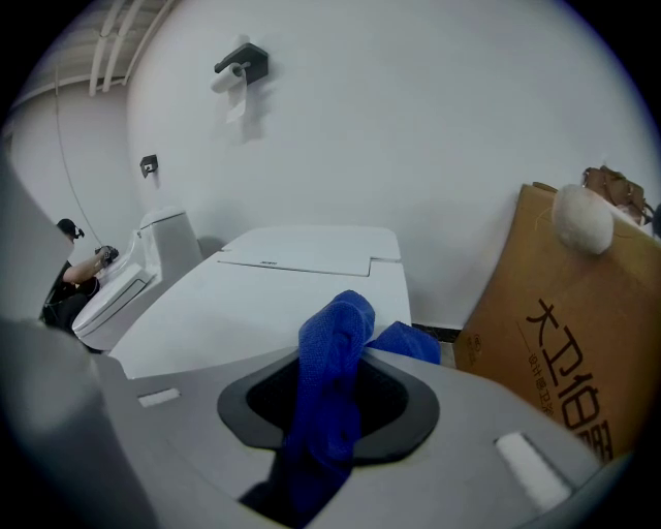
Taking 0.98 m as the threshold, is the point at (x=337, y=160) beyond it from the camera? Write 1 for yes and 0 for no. 0
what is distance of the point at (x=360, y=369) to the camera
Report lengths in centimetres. 8.0 cm or so.
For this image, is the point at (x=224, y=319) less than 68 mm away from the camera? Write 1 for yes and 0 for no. 0
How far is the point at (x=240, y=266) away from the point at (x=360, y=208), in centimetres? Straight line: 36.1 cm.
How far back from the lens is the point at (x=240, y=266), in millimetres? About 269 mm.
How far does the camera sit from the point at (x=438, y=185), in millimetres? 340 mm.
